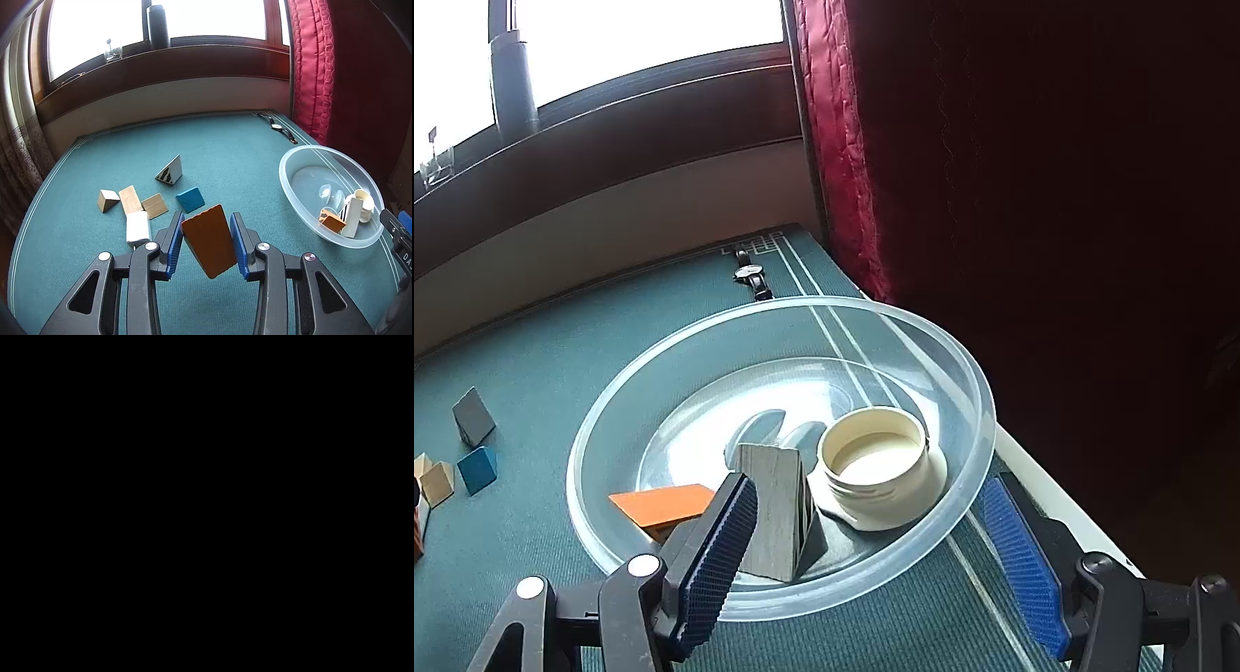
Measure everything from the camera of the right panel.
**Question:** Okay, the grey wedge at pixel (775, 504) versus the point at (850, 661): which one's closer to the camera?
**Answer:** the point at (850, 661)

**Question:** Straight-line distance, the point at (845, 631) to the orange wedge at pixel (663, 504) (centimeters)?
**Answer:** 9.4 cm

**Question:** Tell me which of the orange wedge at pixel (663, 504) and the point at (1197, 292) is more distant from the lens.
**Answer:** the point at (1197, 292)

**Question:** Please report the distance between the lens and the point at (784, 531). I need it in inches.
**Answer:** 6.5 in

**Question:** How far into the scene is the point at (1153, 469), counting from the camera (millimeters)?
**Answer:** 737 mm

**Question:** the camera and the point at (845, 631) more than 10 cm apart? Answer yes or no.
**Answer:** yes

